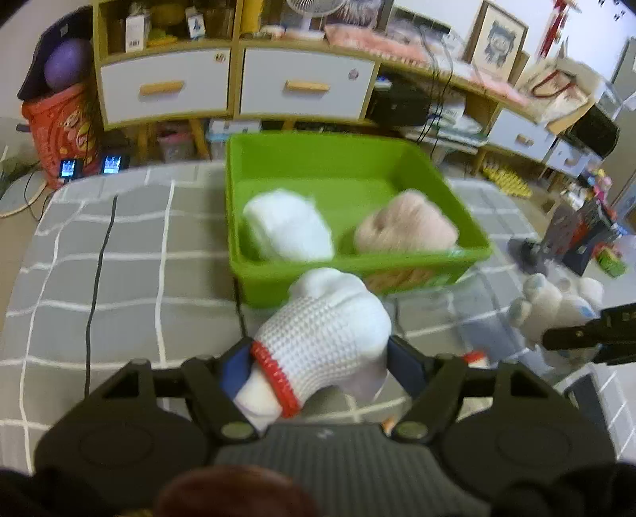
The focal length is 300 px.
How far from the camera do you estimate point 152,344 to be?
0.207 metres

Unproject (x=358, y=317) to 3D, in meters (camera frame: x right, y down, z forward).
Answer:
(0.016, 0.020, 0.134)

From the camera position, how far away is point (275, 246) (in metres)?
0.233

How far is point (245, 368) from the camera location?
0.117m

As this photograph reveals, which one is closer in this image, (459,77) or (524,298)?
(524,298)

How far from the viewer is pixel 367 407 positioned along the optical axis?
0.717 feet

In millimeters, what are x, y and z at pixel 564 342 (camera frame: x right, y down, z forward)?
(186, 53, 168)

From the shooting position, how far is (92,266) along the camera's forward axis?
230mm

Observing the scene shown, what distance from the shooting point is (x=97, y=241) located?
0.811 feet

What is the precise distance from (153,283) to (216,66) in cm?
66.7

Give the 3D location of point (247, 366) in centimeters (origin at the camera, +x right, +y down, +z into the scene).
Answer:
(-3.3, 4.0, 11.9)

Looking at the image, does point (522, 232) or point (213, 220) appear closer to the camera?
point (213, 220)

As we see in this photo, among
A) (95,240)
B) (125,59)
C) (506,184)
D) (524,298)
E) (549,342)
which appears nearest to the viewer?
(549,342)

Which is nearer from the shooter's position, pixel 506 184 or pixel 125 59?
pixel 125 59

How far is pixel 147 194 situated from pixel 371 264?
27.6 cm

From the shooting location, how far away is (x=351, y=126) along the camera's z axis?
0.907 meters

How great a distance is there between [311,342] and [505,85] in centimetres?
133.5

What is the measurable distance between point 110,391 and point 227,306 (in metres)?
0.181

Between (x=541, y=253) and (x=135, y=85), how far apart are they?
3.168ft

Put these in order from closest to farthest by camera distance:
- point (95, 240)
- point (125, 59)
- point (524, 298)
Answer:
point (524, 298) < point (95, 240) < point (125, 59)

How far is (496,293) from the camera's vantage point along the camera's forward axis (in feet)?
1.073

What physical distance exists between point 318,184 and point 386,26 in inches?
36.17

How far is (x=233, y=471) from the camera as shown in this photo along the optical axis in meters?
0.042
